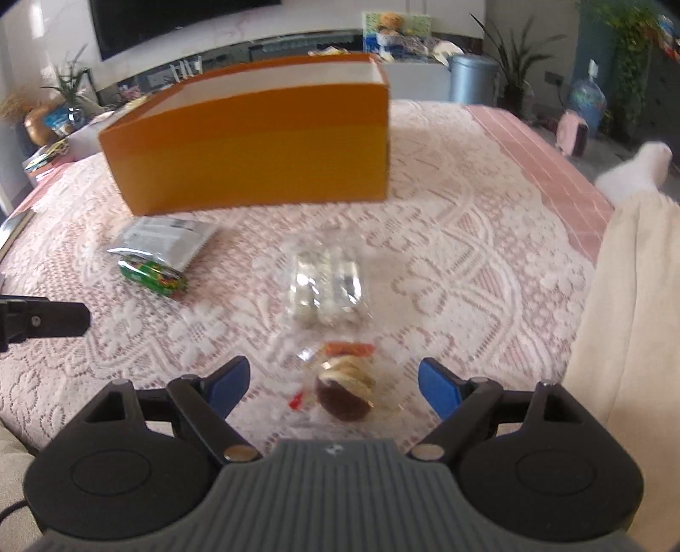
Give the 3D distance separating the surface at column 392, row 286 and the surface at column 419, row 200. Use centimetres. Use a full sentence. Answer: The distance separating the surface at column 392, row 286 and the surface at column 419, row 200 is roughly 11.4cm.
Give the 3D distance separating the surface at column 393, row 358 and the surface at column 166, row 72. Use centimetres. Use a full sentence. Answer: The distance separating the surface at column 393, row 358 and the surface at column 166, row 72 is roughly 215.9cm.
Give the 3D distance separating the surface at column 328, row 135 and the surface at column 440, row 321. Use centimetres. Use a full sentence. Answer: The distance separating the surface at column 328, row 135 and the surface at column 440, row 321 is roughly 17.2cm.
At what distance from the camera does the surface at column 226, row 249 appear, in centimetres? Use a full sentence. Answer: The surface at column 226, row 249 is at a depth of 26.7cm.
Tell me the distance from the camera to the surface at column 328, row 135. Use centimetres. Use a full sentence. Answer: The estimated depth of the surface at column 328, row 135 from the camera is 24.4cm.
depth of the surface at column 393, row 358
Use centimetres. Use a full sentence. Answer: In this image, the depth of the surface at column 393, row 358 is roughly 19.0cm.
